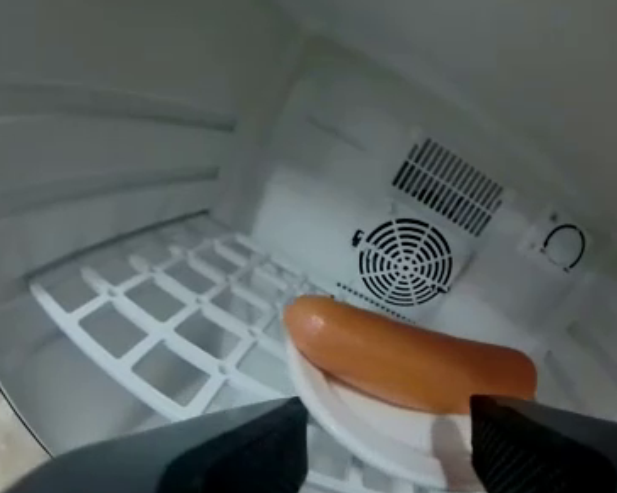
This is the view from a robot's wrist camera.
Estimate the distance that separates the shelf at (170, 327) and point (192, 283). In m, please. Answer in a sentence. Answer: Taking depth into account, the shelf at (170, 327) and point (192, 283) are 0.040 metres apart.
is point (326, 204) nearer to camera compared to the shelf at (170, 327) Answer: no
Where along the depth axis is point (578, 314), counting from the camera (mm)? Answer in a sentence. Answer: Point (578, 314) has a depth from the camera of 143 millimetres.
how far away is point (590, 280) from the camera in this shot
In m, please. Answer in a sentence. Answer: From where the picture was taken, point (590, 280) is about 0.142 metres away.
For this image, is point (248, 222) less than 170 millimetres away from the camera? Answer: no
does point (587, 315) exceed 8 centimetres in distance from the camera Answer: yes
